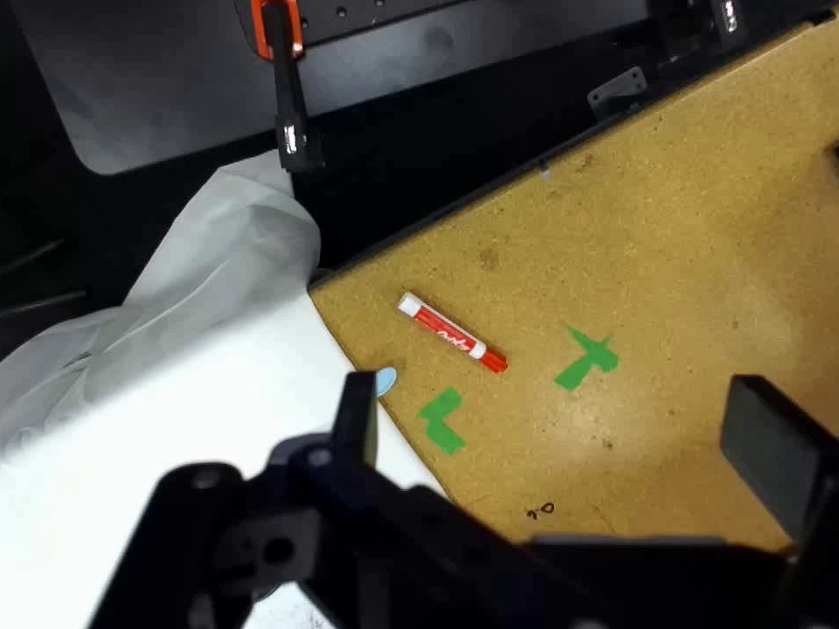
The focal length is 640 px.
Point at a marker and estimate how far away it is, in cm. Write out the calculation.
Position in the image: (445, 328)
Opposite edges: (401, 298), (505, 369)
Apparent size = sqrt((505 - 401)**2 + (369 - 298)**2) = 126 px
Real size ~ 11.9 cm
Distance = focal length * real size / apparent size = 640 * 11.9 / 126 = 60.4 cm
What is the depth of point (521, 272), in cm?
59.2
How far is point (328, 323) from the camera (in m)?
0.597
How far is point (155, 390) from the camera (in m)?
0.604
